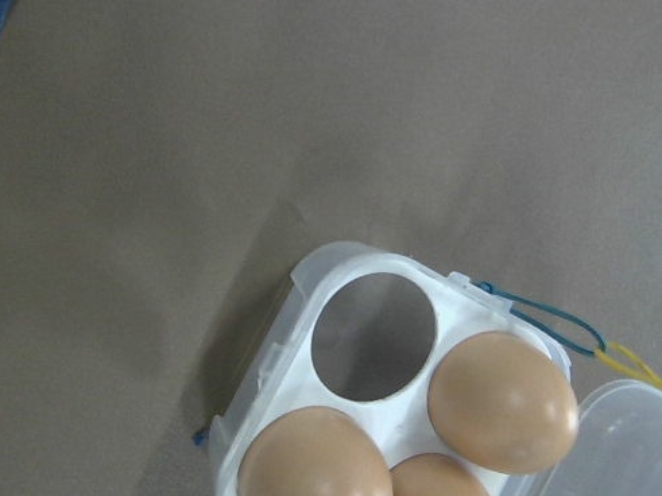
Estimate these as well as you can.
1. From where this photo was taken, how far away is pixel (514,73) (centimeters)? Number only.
22.7
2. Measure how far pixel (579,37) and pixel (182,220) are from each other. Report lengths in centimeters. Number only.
16.1
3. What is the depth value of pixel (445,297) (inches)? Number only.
7.8
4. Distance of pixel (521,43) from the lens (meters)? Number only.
0.226
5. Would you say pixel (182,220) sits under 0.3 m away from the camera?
Yes.
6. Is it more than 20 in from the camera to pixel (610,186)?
No.
